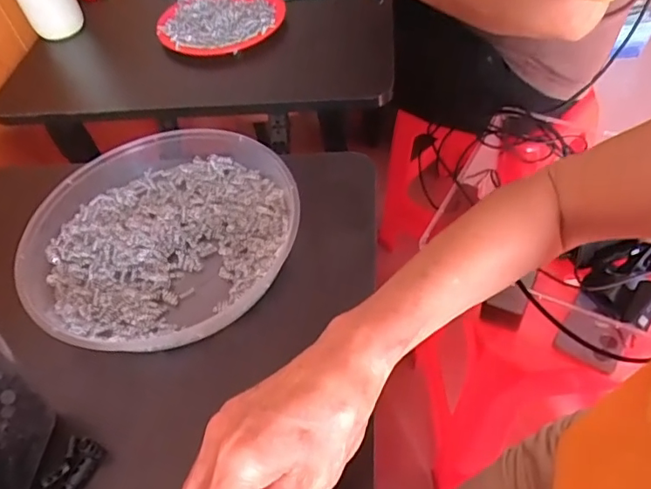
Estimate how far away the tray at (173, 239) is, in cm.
46.5
